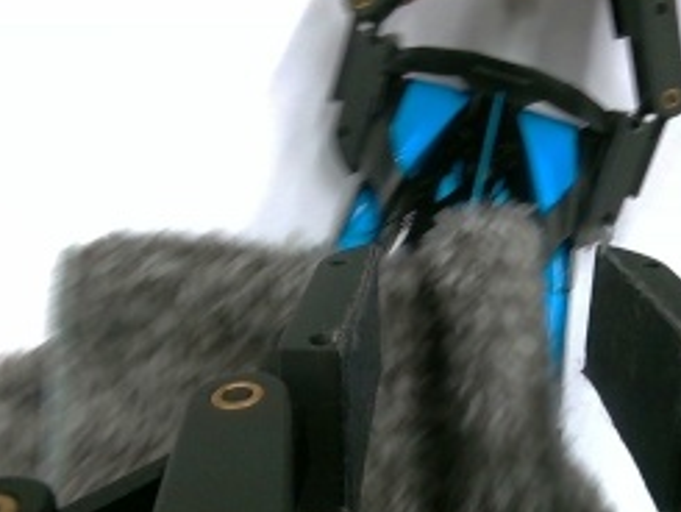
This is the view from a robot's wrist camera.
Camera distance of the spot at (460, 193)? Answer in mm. Looks like 159 millimetres.
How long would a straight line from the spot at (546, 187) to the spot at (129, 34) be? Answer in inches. ~6.0 inches
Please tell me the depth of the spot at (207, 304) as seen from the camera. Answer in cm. 14.4 centimetres.
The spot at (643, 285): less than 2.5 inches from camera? no
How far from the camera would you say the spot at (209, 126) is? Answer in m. It's about 0.202 metres away.
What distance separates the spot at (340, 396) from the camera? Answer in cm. Maybe 7.3 centimetres.
